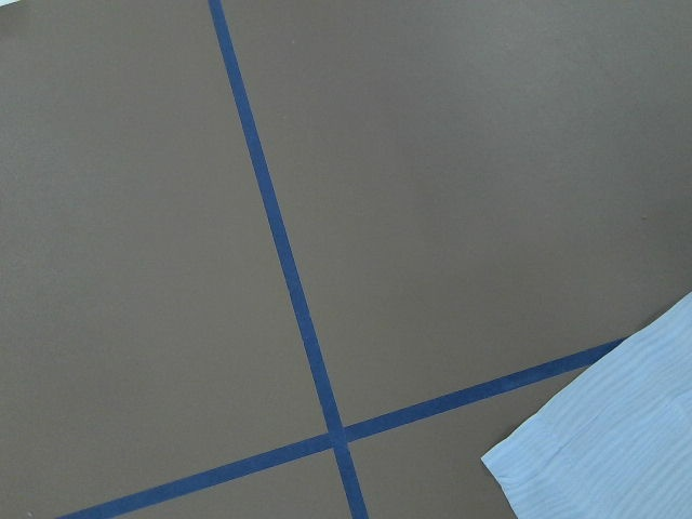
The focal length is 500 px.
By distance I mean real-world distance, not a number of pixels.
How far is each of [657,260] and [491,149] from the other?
0.141 m

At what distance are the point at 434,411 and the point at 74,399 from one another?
0.239 m

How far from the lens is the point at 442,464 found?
32.5 cm

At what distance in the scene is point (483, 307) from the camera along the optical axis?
1.141ft

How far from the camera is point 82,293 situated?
0.349 meters

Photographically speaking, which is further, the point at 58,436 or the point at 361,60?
the point at 361,60

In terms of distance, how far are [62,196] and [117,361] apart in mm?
129

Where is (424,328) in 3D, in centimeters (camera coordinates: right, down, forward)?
(5.3, 4.5, 34.5)

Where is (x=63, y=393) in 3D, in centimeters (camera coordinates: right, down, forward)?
(-18.8, 8.7, 33.4)

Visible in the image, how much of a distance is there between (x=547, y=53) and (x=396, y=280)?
0.219 m

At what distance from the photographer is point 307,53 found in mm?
392

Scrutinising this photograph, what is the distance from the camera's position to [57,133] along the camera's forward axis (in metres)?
0.376

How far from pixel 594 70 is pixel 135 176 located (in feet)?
1.175

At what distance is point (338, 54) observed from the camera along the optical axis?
0.392m

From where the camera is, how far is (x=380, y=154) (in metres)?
0.373

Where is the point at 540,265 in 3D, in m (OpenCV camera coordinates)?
(0.136, 0.002, 0.355)

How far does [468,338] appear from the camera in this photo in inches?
13.51

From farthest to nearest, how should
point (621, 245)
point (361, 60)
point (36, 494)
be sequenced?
point (361, 60)
point (621, 245)
point (36, 494)

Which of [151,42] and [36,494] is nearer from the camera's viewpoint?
[36,494]

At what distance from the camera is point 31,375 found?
336mm

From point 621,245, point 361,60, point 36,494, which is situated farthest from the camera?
point 361,60

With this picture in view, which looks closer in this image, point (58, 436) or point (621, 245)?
point (58, 436)

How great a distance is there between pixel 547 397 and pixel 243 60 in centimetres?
33.2
